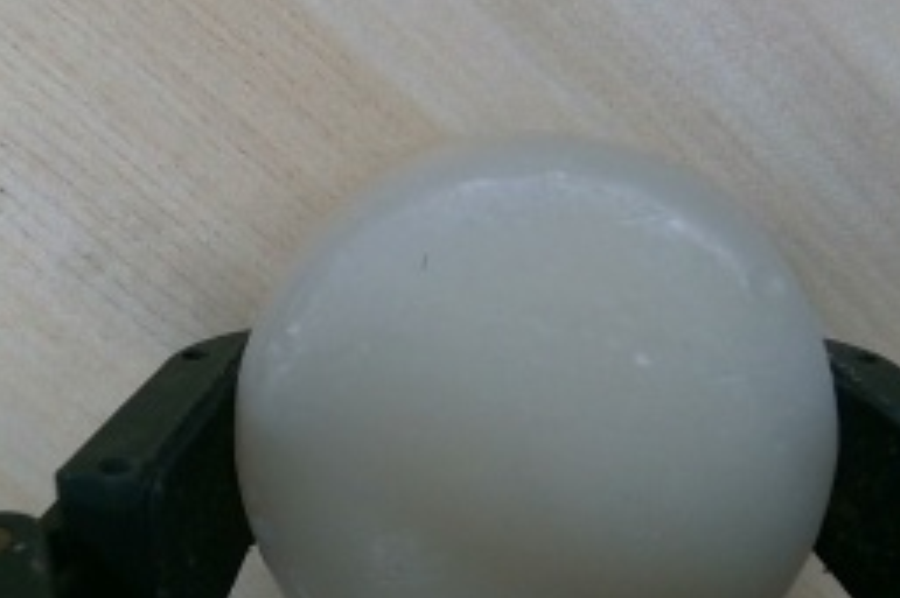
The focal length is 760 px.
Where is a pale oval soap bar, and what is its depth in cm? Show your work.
Position in the image: (541, 414)
Endpoints: (239, 428), (835, 428)
Size in the image = 835 − 239 = 596 px
Actual size ≈ 6.2 cm
Distance = focal length × actual size ÷ size in the image = 760 × 6.2 ÷ 596 = 7.9 cm
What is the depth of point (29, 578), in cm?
6.0
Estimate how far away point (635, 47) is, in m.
0.105
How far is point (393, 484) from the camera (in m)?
0.076
